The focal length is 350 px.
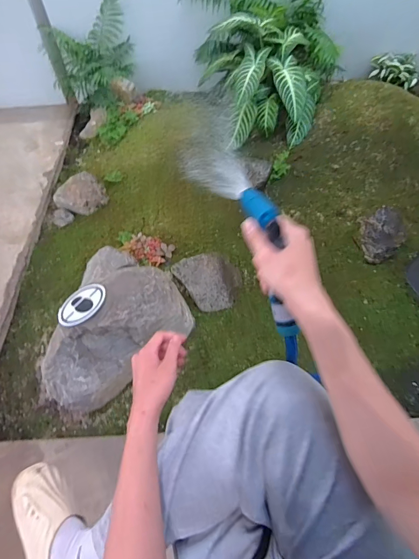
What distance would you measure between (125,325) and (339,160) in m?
1.122

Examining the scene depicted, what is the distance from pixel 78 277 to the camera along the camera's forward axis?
4.654ft

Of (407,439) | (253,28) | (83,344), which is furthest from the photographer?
(253,28)

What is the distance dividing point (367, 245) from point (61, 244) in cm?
127.3

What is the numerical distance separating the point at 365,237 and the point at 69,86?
1.720 metres

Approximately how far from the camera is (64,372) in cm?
111.0

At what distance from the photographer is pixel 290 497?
17.67 inches

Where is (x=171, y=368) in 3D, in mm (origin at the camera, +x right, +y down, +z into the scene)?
(-60, 141, 552)

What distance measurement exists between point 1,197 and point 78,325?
950mm

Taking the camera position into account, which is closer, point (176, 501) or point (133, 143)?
point (176, 501)

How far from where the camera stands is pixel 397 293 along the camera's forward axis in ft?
4.113

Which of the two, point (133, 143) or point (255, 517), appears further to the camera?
point (133, 143)

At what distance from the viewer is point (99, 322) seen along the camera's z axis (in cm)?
112.8

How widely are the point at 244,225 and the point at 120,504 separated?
15.30 inches

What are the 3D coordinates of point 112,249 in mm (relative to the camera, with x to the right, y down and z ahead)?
(-391, -123, 1403)

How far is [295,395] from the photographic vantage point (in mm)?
460

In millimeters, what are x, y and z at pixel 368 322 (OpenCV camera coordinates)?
(557, 150, 1218)

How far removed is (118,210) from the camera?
1573 mm

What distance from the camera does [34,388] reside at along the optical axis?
1.209 m

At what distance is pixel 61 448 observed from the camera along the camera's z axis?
105.3 centimetres

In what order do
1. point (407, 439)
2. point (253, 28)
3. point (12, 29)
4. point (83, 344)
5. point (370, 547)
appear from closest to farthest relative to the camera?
point (407, 439) < point (370, 547) < point (83, 344) < point (253, 28) < point (12, 29)

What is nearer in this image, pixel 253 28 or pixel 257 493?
pixel 257 493

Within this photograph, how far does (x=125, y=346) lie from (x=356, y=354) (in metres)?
0.862
